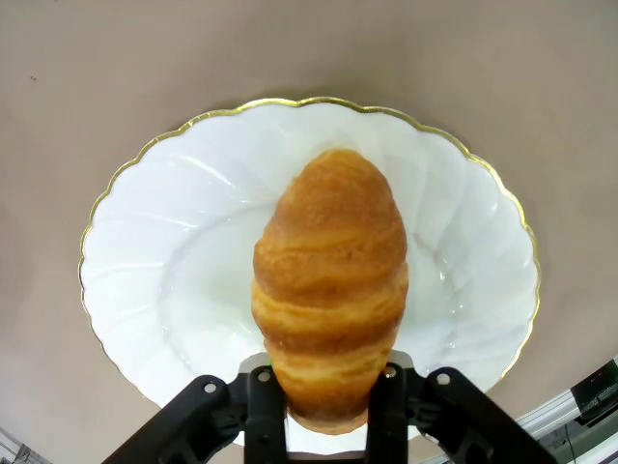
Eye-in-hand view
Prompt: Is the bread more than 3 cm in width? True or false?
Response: True

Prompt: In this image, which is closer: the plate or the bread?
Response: The bread

